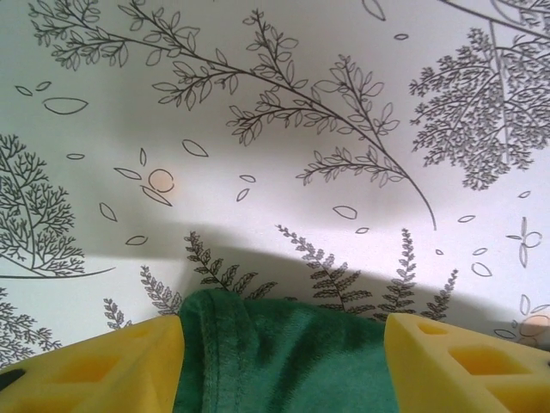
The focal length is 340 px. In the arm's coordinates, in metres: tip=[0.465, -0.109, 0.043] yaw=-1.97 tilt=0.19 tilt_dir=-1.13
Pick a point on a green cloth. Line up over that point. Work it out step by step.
Green cloth: at (260, 356)
Where the gripper would land: (274, 284)
Offset right in the image ≈ -0.006 m
Offset up in the image ≈ -0.021 m
Image right, in the arm's axes = (cos(yaw), sin(yaw)) = (cos(-1.97), sin(-1.97)) = (-0.389, -0.921)
Image up, in the arm's axes = (-sin(yaw), cos(yaw)) = (0.921, -0.389)
Move = offset right * image right + offset up * image up = -0.006 * (-0.389, -0.921) + (-0.021) * (0.921, -0.389) = (-0.017, 0.014) m
Target = tip + move = (0.465, -0.109) + (-0.017, 0.014) = (0.448, -0.095) m
Length of the move = sqrt((-0.017)^2 + 0.014^2) = 0.022 m
Lined up before the move (within 0.02 m)? 0.022 >= 0.02, so no
